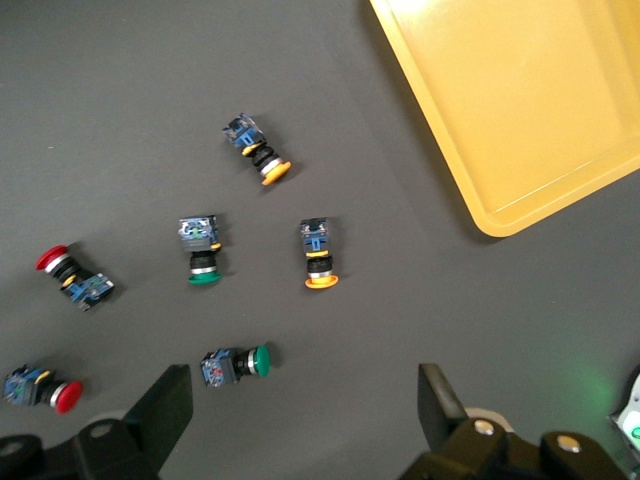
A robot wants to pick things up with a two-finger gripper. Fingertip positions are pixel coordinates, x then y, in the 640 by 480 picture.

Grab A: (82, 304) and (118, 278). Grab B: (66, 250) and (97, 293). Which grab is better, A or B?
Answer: A

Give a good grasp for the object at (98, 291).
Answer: [[62, 296], [106, 256]]

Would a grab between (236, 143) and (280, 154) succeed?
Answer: No

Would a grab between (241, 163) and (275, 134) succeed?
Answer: Yes

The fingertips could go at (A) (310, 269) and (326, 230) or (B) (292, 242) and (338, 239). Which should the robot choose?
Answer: B

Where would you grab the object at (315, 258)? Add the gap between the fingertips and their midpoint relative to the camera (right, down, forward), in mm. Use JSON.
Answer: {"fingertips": [[296, 251], [339, 247]], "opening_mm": 52, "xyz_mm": [-5, 10, 464]}

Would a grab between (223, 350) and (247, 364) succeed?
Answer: No

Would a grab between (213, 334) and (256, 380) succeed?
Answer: Yes

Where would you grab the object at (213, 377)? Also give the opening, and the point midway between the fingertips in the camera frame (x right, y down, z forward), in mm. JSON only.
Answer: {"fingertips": [[231, 340], [243, 379]], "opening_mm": 57, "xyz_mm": [-109, 152, 493]}

